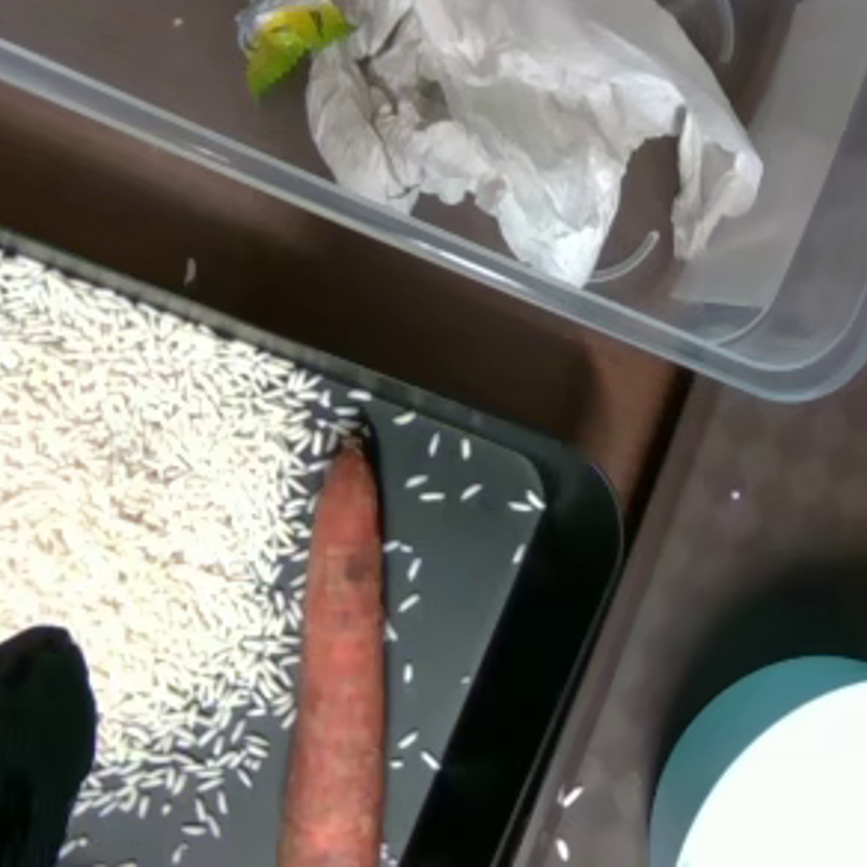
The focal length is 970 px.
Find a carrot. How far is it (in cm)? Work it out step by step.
Pixel: (331, 806)
Edge pixels: (305, 655), (382, 661)
Span in the image = √((382 - 305)² + (661 - 655)²) = 77 px
Physical span ≈ 2.0 cm
Distance = focal length · physical span / span in the image = 970 · 2.0 / 77 = 25.2 cm
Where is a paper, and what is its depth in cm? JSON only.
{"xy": [518, 66], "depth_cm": 21.4}
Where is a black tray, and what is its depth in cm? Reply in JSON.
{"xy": [497, 627], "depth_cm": 27.6}
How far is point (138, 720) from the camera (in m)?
0.254
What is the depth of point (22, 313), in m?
0.243
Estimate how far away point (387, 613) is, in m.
0.268
